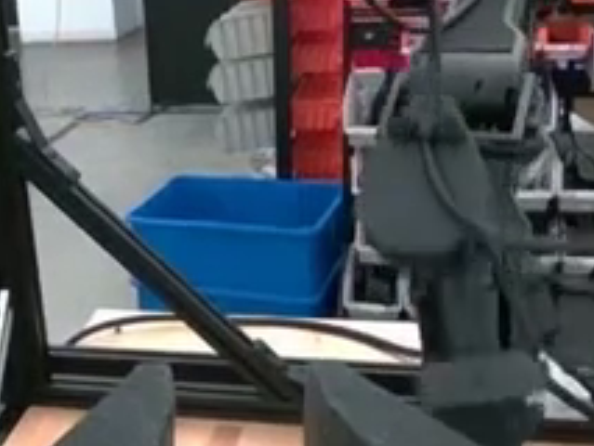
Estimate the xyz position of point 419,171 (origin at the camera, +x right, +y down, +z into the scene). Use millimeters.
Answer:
(60, -26, 479)

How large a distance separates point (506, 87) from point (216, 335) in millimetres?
293

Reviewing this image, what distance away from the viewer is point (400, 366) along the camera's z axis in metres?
0.780

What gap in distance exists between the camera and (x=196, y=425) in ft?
2.362

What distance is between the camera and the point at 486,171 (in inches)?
20.45

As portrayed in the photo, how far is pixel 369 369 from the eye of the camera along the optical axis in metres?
0.771

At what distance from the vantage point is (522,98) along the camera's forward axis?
55.1 cm

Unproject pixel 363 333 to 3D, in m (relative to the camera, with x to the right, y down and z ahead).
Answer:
(0.057, 0.101, 0.843)

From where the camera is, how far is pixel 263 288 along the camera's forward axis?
2353 millimetres

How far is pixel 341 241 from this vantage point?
249.4 centimetres

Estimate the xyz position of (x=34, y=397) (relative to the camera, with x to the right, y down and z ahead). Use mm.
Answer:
(-225, 149, 743)

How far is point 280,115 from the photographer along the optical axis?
2.799 metres

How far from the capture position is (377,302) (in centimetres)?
247.5
